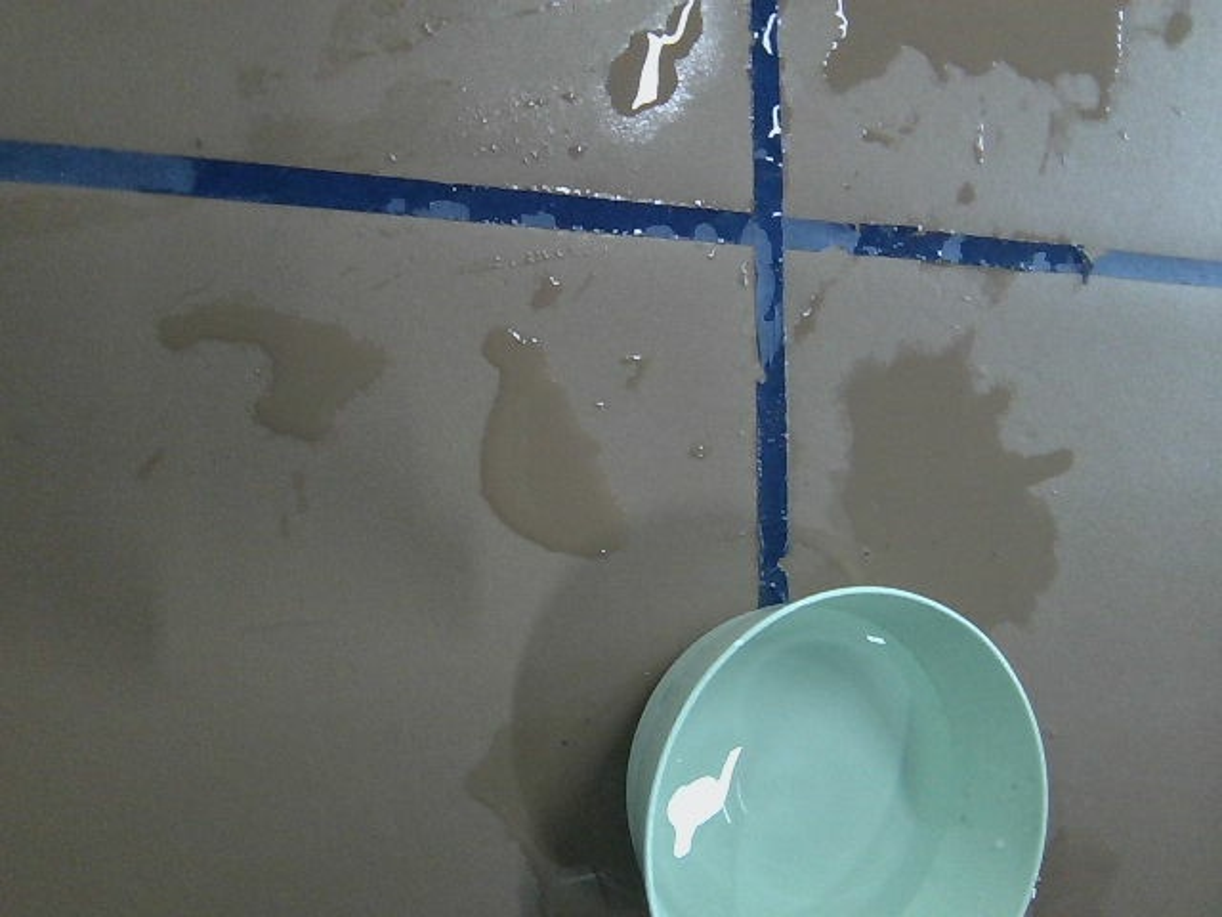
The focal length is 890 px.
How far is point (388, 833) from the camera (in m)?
0.229
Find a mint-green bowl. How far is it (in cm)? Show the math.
Location: (837, 759)
Endpoints: (632, 752), (1043, 752)
Size in pixels = 1043 − 632 = 411 px
True size ≈ 11.4 cm
Distance = focal length × true size / size in pixels = 890 × 11.4 / 411 = 24.7 cm
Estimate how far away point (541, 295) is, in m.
0.245
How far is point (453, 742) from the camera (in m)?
0.235
